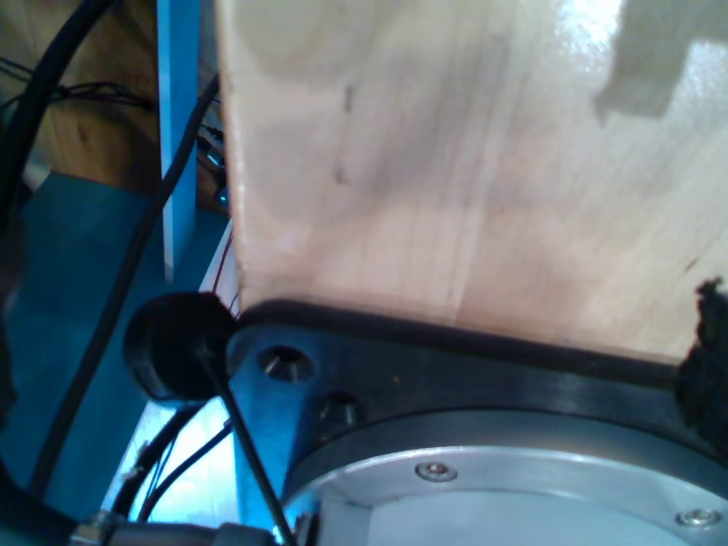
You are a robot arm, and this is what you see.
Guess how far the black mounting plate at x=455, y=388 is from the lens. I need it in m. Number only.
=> 0.139
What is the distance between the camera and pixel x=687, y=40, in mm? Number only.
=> 92
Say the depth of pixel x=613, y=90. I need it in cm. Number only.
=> 9.8
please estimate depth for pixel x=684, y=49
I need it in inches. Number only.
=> 3.7
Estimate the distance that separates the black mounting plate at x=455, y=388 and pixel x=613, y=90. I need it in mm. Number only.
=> 66
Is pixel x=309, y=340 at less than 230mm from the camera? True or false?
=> true
